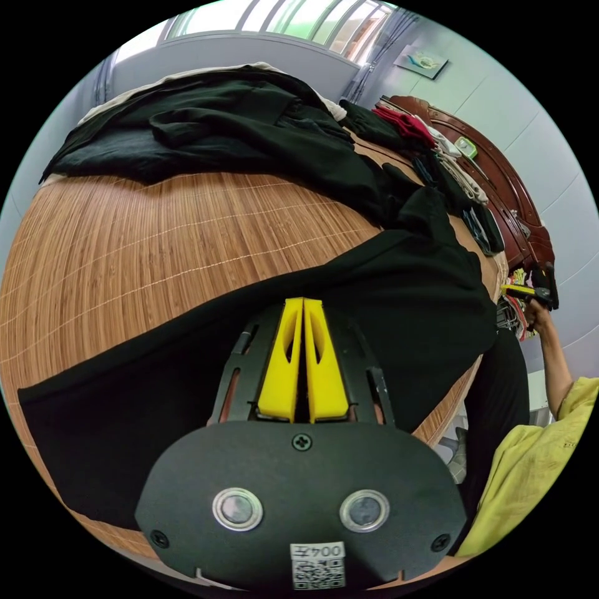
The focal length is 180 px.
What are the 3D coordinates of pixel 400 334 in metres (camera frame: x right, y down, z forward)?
(0.148, 0.042, 0.234)

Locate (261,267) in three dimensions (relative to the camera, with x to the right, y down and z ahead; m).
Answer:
(-0.053, -0.051, 0.234)

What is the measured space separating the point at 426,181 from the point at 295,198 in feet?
3.319

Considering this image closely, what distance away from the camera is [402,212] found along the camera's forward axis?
1.144 ft

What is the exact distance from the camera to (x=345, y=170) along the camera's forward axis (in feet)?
1.079

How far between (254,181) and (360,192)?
22.5 cm

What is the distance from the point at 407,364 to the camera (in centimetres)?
22.0

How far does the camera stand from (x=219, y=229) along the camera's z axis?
0.235 meters

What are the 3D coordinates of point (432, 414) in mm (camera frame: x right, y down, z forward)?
(238, 198, 228)

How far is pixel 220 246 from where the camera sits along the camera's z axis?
226 millimetres

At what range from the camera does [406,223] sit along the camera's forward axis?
35.1 centimetres

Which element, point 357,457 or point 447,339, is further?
point 447,339

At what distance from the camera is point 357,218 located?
1.134ft

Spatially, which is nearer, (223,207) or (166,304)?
(166,304)

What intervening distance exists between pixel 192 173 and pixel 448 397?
27.17 inches

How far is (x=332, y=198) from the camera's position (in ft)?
1.133

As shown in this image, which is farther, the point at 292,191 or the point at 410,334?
the point at 292,191

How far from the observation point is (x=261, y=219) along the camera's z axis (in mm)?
265

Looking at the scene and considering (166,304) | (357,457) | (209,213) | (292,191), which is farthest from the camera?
(292,191)

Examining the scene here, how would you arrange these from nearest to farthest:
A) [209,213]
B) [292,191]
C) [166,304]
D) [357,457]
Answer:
[357,457], [166,304], [209,213], [292,191]

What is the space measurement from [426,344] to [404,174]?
550 millimetres

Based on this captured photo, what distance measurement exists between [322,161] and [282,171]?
3.65 inches

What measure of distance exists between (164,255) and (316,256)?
0.743 ft
